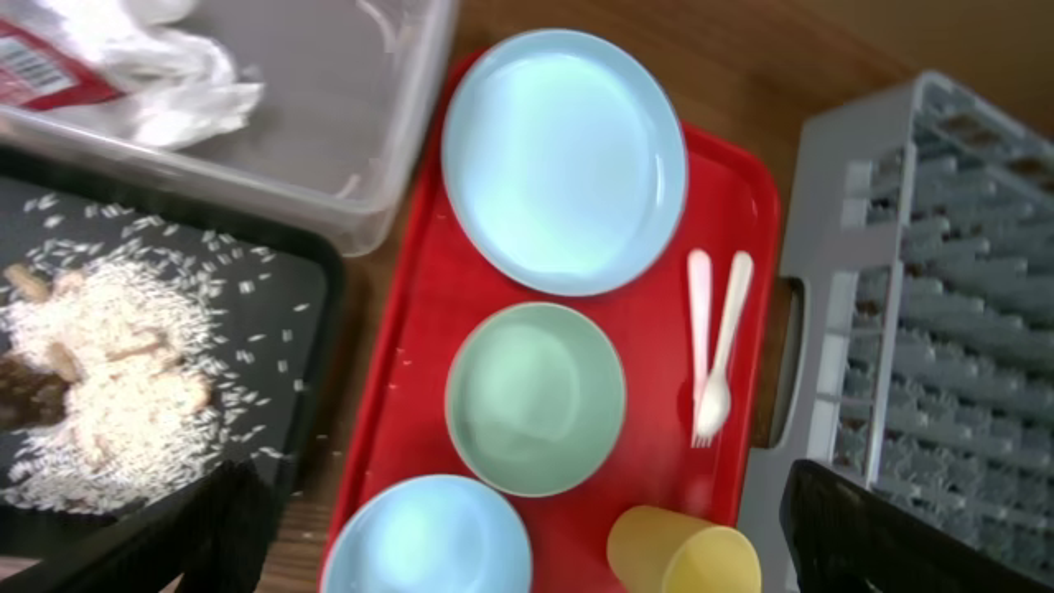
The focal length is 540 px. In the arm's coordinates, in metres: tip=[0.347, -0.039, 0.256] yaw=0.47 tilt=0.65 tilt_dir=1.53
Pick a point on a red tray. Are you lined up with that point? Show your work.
Red tray: at (664, 475)
Where the gripper would land if lowered straight down: (381, 390)
Gap right in the picture: about 0.216 m
Gap up in the picture: about -0.068 m
Picture right, in the arm's axes = (cos(yaw), sin(yaw)) = (cos(0.47), sin(0.47)) = (0.892, 0.453)
Picture up, in the arm's axes = (-sin(yaw), cos(yaw)) = (-0.453, 0.892)
Move = gap right * picture right + gap up * picture up = 0.216 * (0.892, 0.453) + (-0.068) * (-0.453, 0.892) = (0.223, 0.037) m
Target = tip + move = (0.347, -0.039) + (0.223, 0.037) = (0.570, -0.002) m
Distance to move = sqrt(0.223^2 + 0.037^2) = 0.226 m
Lined up (within 0.02 m)? 0.226 >= 0.02, so no
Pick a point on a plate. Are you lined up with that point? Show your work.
Plate: at (565, 165)
Where the gripper would land if lowered straight down: (381, 390)
Gap right in the picture: about 0.124 m
Gap up in the picture: about 0.162 m
Picture right, in the arm's axes = (cos(yaw), sin(yaw)) = (cos(0.47), sin(0.47)) = (0.892, 0.453)
Picture up, in the arm's axes = (-sin(yaw), cos(yaw)) = (-0.453, 0.892)
Move = gap right * picture right + gap up * picture up = 0.124 * (0.892, 0.453) + 0.162 * (-0.453, 0.892) = (0.037, 0.201) m
Target = tip + move = (0.347, -0.039) + (0.037, 0.201) = (0.384, 0.162) m
Distance to move = sqrt(0.037^2 + 0.201^2) = 0.204 m
Lined up (within 0.02 m)? 0.204 >= 0.02, so no
